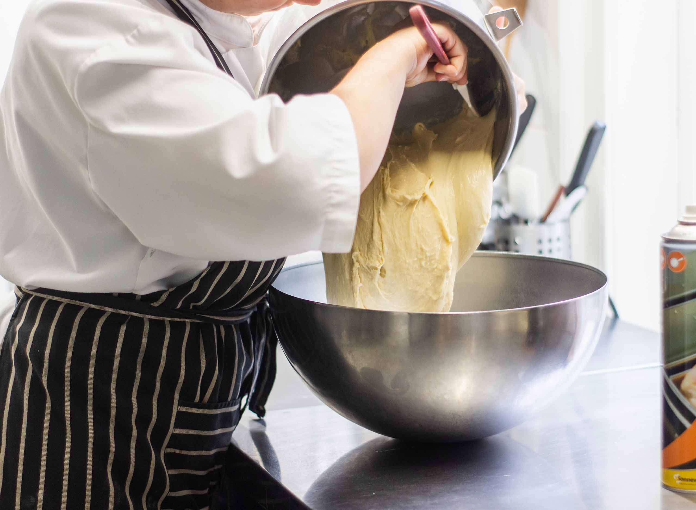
The pale yellow dough located at (418, 221) and the chef jacket sleeve located at (214, 156) are 381 mm apart.
When the chef jacket sleeve located at (214, 156) and the apron waist tie located at (171, 314) are compared by camera distance, the farther is the apron waist tie.
The pale yellow dough located at (418, 221) is roughly 162 mm across.
The real width of the chef jacket sleeve located at (214, 156) is roughly 183 mm.
The real-world length of the large stainless steel mixing bowl located at (446, 350) comes to approximately 363 mm.
A ruler laid along the chef jacket sleeve located at (214, 156) would read about 320 mm.
Looking through the camera, the large stainless steel mixing bowl located at (446, 350) is about 1153 mm away.
